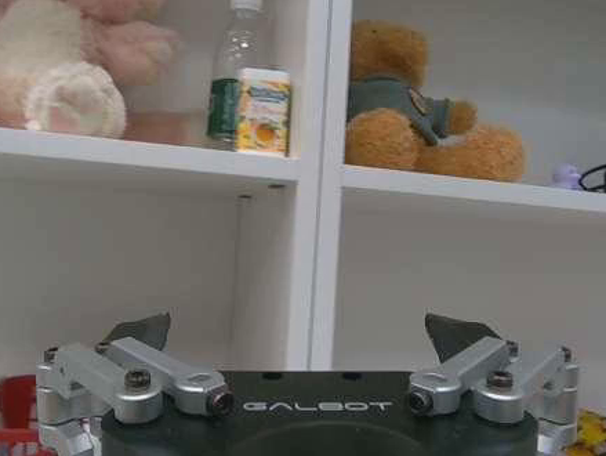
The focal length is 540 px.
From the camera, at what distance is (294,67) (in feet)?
1.517

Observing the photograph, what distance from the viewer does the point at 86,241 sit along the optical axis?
1.973 ft

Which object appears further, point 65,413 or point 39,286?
point 39,286

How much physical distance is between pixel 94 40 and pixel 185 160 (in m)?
0.199

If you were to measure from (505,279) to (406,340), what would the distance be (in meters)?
0.170

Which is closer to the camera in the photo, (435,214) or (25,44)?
(25,44)

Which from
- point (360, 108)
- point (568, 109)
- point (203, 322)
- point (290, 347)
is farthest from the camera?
point (568, 109)

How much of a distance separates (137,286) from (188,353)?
0.099 metres

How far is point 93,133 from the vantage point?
15.90 inches

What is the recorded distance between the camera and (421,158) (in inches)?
22.82

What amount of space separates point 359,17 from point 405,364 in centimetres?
45.9

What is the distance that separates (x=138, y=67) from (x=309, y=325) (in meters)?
0.286

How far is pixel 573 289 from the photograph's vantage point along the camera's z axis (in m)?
0.802

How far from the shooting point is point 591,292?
0.812 metres

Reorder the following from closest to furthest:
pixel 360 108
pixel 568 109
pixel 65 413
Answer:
pixel 65 413
pixel 360 108
pixel 568 109

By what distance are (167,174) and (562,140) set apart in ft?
2.022

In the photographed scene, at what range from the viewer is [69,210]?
59.6 cm

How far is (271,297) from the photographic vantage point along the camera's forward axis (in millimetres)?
487

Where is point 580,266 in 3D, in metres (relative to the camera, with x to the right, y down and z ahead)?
(0.401, 0.054, 0.806)

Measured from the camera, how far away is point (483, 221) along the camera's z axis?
29.76 inches

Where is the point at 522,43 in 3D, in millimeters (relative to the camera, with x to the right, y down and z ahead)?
(317, -267, 784)

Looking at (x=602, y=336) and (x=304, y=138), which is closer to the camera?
(x=304, y=138)

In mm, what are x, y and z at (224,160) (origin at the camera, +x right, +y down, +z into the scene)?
(-61, -52, 412)
